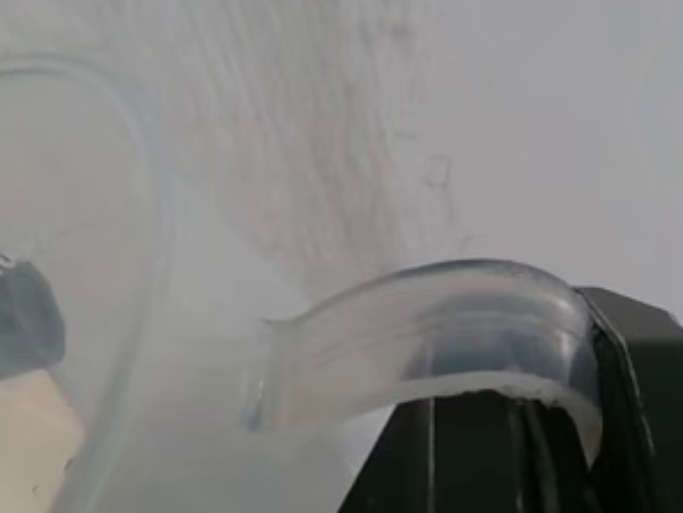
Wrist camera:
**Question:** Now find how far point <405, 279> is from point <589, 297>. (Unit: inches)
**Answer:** 0.7 inches

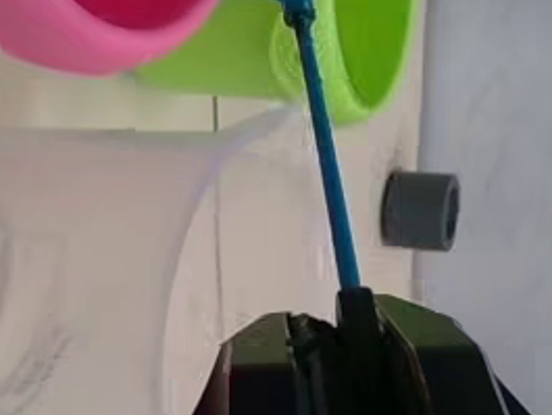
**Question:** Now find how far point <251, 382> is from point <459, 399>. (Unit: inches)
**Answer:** 0.7 inches

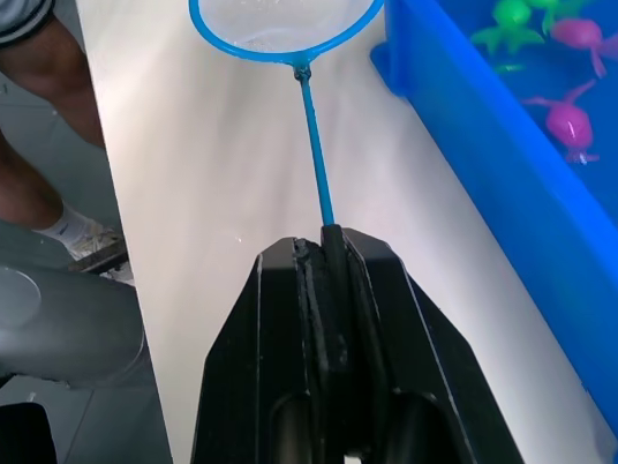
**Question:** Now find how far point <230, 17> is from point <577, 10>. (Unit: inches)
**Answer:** 7.9 inches

